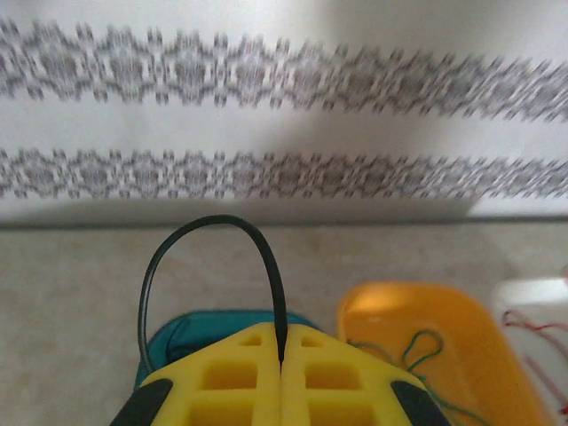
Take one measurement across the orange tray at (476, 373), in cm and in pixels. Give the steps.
Physical size ~ 9.8 cm
Edge pixels: (433, 388), (479, 305)
Apparent size = sqrt((479 - 433)**2 + (388 - 305)**2) = 95 px
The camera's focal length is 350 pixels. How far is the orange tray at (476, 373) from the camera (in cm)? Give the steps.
Depth = focal length * physical size / apparent size = 350 * 9.8 / 95 = 36.1 cm
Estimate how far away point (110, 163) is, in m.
0.406
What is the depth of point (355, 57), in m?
0.355
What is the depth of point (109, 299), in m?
0.384
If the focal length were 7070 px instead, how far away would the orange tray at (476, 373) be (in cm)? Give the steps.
Depth = focal length * physical size / apparent size = 7070 * 9.8 / 95 = 729.3 cm
